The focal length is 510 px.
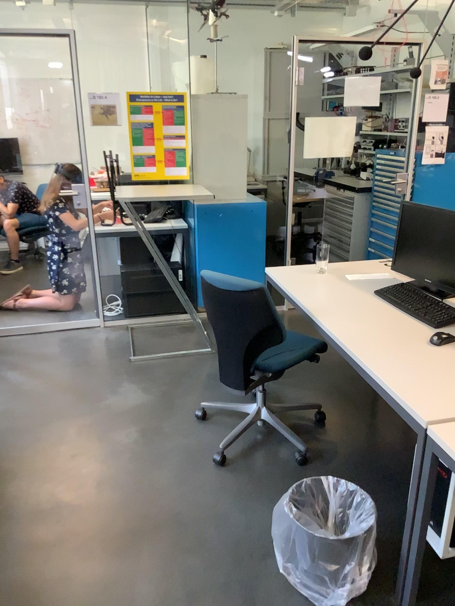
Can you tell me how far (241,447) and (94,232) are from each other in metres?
2.19

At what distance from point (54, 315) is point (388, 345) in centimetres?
310

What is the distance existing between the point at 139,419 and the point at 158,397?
239 millimetres

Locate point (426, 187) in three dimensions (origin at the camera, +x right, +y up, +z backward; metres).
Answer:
(1.63, 0.89, -4.11)

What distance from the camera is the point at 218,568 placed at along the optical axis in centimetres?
184

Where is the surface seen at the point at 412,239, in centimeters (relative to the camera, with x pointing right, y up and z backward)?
(95, 29, -259)

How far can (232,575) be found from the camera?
1.81m

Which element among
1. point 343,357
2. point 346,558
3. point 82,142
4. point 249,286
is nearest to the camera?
point 346,558

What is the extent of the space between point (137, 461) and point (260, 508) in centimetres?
65

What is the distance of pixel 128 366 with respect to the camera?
334 centimetres

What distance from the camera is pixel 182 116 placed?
3707 millimetres

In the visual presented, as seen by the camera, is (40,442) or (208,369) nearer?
(40,442)

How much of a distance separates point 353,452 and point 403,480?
26 centimetres

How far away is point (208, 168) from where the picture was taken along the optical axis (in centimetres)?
387

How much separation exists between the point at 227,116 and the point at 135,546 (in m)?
2.96

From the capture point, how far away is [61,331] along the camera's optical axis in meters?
3.93

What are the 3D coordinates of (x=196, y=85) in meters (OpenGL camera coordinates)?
(-0.24, 1.71, -4.08)

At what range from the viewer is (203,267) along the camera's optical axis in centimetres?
405

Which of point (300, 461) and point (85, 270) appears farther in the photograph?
point (85, 270)

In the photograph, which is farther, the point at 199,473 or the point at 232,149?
the point at 232,149

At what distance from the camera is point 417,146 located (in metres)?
4.16

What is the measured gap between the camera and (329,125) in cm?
396

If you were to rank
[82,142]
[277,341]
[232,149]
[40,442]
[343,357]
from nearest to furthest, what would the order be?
[343,357] → [277,341] → [40,442] → [82,142] → [232,149]
